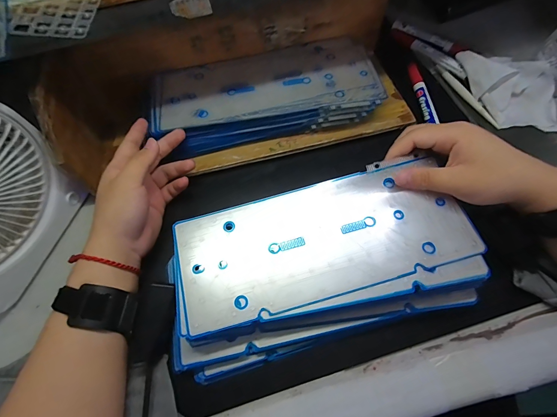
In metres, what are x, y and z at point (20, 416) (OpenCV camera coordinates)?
(-0.190, 0.153, 0.214)

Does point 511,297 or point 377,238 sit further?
point 511,297

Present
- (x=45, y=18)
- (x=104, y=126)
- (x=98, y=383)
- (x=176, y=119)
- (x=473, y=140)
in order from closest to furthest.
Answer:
1. (x=45, y=18)
2. (x=98, y=383)
3. (x=473, y=140)
4. (x=176, y=119)
5. (x=104, y=126)

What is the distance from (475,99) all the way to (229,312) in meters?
0.436

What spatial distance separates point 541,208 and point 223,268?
0.955 feet

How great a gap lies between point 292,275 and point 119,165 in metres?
0.215

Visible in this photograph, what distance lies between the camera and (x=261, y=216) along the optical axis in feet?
0.973

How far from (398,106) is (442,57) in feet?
0.419

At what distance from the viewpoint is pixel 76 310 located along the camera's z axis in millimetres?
253

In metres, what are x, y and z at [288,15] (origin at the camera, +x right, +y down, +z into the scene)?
(0.013, -0.251, 0.377)

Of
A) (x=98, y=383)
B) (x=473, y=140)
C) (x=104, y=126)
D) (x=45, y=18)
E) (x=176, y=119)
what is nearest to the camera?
(x=45, y=18)

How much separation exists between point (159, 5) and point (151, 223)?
210 millimetres

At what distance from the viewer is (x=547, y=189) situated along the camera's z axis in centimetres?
26.1

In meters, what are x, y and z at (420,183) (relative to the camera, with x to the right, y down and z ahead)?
(0.140, -0.025, 0.294)

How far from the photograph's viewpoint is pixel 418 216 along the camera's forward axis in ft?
0.970

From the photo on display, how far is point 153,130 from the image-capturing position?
0.354 meters

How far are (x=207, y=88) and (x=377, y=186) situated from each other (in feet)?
0.830

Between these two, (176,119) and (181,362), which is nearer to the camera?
(181,362)

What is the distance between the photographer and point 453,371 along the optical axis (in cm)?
29.0

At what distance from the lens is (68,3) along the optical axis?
224 mm

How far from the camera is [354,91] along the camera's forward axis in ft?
1.206

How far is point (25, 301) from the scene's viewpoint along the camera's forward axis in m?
0.333

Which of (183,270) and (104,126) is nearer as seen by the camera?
(183,270)
